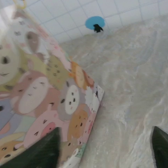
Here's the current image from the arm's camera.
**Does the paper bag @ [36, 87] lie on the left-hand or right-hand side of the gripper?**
left

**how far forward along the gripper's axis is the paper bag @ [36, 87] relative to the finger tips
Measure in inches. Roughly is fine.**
3

